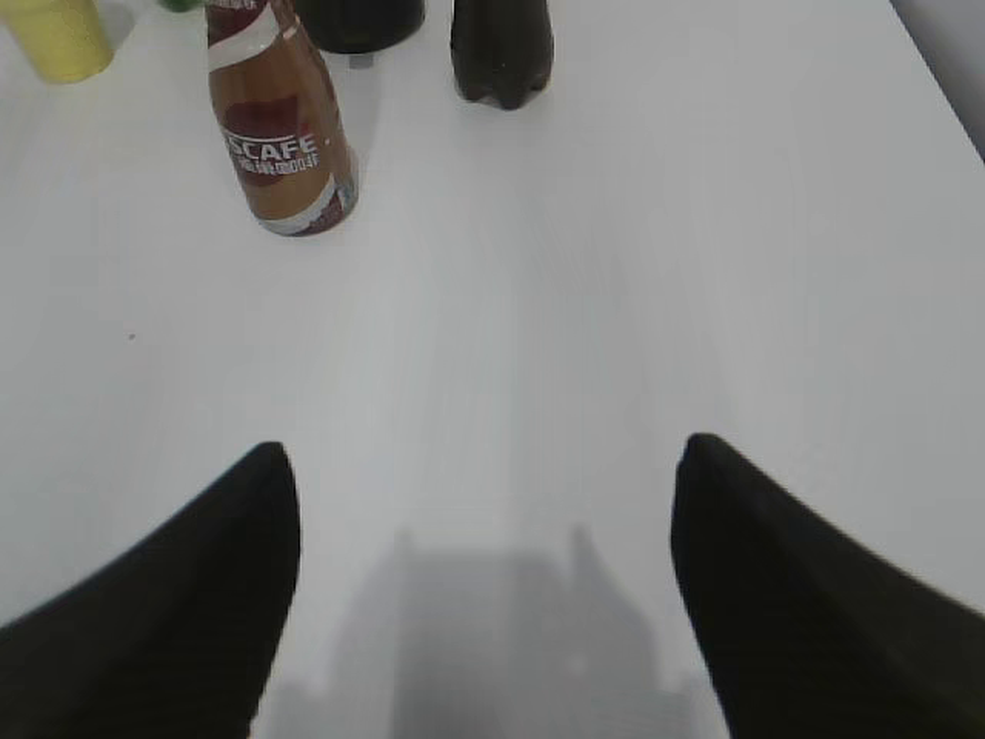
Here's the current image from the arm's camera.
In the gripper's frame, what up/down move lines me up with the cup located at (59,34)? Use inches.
2.1 up
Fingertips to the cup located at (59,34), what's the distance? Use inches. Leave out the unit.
17.5
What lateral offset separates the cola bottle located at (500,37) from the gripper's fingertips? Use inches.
0.5 to the right
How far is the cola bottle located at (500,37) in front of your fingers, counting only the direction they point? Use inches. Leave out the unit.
12.4
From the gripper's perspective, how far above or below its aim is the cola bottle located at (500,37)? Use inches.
2.1 up
